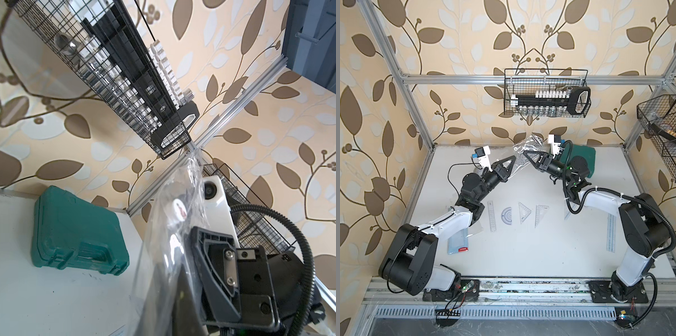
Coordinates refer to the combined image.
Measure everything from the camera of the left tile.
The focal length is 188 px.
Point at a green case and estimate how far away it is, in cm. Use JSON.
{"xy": [76, 230], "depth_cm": 44.7}
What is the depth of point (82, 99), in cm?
43.3
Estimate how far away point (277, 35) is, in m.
0.710
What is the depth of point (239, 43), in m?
0.614
